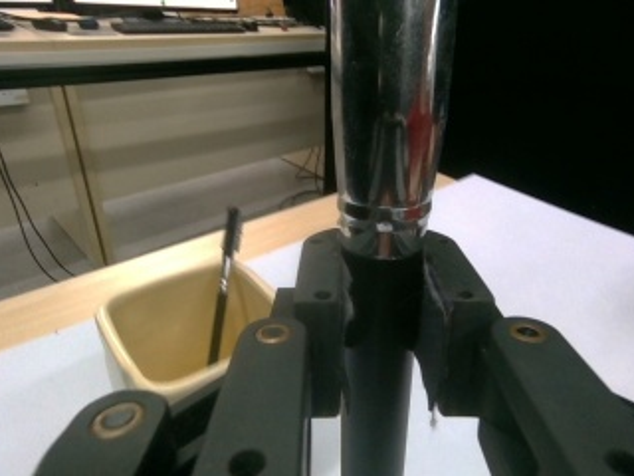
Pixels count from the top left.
Which object has the greater depth, the wand at pixel column 224, row 268 or pixel column 155, row 237? pixel column 155, row 237
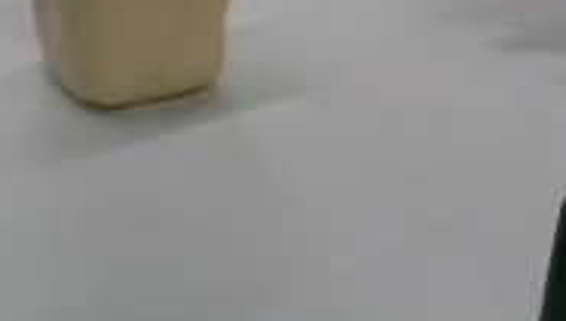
Which object has the greater depth, pixel column 494, row 47 or pixel column 258, row 151? pixel column 494, row 47
